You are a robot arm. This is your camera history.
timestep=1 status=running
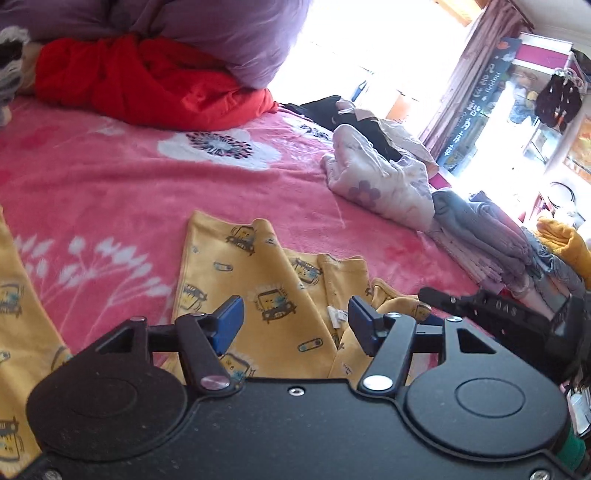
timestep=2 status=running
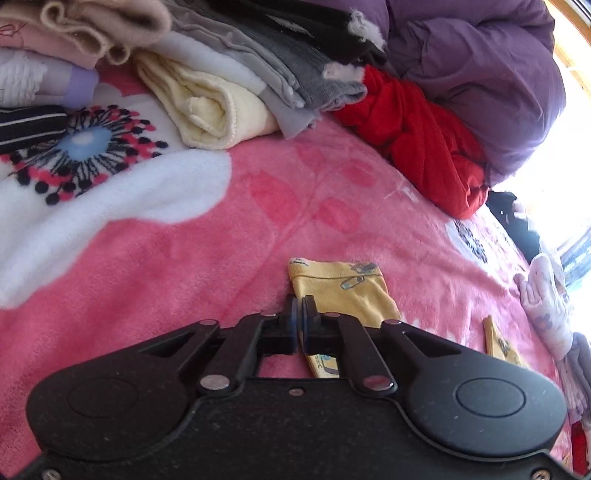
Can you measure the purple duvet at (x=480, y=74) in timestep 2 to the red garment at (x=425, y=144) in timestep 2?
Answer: About 17.1 cm.
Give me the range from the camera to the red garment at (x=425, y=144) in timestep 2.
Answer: Somewhere near 38.2 cm.
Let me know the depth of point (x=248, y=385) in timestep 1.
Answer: Its depth is about 6.0 cm.
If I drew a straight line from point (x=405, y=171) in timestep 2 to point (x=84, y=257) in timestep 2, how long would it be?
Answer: Around 41.8 cm.
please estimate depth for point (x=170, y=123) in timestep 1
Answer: 36.9 cm.
